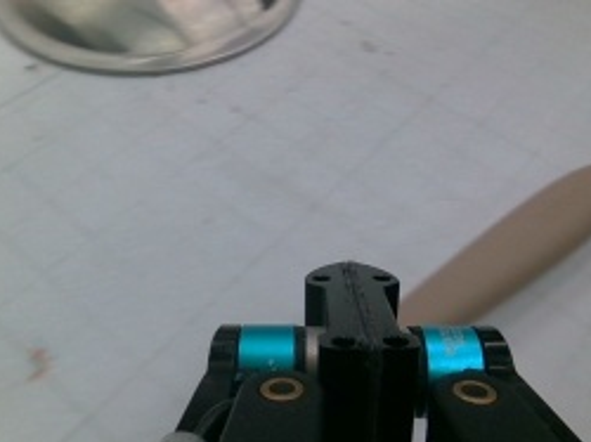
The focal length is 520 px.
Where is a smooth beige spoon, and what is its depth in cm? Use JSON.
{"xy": [554, 221], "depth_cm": 17.1}
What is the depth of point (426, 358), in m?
0.075
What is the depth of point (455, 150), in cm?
20.0
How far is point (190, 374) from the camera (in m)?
0.146
